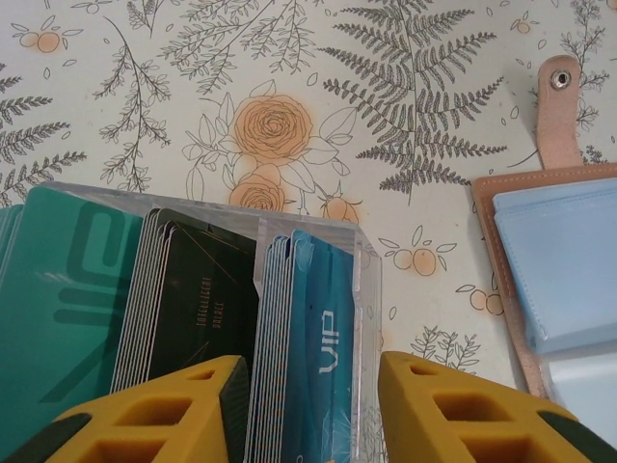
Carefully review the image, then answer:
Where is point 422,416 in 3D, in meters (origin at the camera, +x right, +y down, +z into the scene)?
(0.020, 0.030, 0.062)

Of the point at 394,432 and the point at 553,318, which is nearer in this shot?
the point at 394,432

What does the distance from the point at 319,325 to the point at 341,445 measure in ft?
0.128

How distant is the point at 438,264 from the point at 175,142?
0.139 metres

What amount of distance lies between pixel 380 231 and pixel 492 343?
7.0 cm

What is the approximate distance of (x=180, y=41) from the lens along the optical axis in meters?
0.204

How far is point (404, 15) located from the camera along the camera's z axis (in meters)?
0.217

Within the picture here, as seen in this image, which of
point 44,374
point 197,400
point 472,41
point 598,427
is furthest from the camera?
point 472,41

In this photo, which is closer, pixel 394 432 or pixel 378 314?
pixel 394 432

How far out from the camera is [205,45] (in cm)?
20.4

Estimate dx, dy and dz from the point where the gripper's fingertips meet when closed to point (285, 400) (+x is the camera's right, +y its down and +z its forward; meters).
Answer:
(-0.007, 0.015, 0.018)

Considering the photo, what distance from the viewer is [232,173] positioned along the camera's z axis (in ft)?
0.603

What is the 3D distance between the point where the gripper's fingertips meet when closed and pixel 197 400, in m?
0.033

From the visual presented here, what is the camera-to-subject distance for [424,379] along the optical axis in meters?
0.075

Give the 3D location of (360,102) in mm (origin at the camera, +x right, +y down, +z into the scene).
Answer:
(29, -68, 199)

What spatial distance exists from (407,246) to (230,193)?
0.087 metres

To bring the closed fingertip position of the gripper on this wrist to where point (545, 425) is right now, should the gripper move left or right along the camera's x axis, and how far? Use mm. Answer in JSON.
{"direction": "right", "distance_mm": 36}

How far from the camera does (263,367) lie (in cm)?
11.2

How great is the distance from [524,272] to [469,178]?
0.173 ft

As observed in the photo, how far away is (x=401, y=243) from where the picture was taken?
17.8 centimetres

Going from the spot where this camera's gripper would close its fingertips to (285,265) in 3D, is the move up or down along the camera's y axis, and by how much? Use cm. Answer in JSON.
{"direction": "up", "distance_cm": 2.4}

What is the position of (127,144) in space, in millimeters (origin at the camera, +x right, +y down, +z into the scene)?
(-87, -43, 185)

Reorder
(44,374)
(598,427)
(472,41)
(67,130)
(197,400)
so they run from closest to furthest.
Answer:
1. (197,400)
2. (44,374)
3. (598,427)
4. (67,130)
5. (472,41)

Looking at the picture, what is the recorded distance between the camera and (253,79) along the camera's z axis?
0.199 metres

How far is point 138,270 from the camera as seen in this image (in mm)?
108

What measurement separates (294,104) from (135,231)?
111 mm

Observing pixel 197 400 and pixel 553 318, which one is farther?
pixel 553 318
